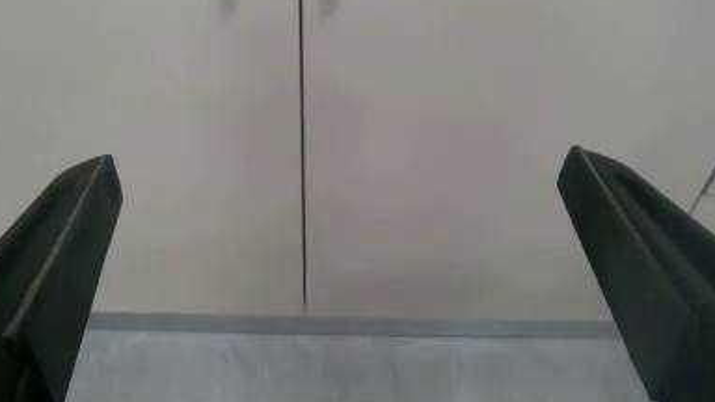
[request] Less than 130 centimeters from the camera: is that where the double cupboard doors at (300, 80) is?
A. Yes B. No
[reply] A
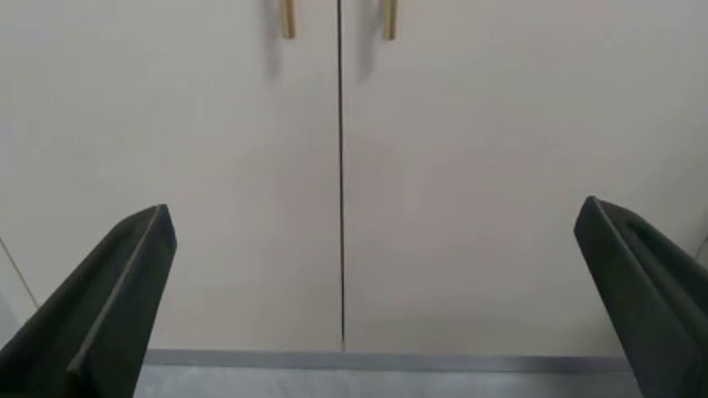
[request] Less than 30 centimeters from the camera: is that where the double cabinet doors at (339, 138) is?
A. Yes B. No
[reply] B
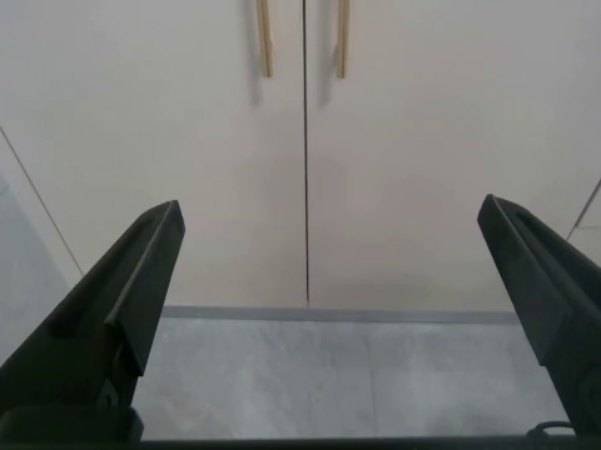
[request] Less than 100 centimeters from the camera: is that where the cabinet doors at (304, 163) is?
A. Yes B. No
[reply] A
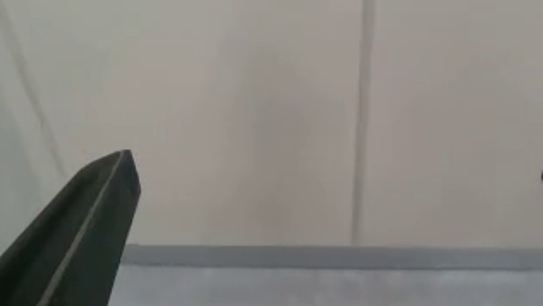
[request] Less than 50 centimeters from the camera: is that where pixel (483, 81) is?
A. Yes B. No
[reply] B
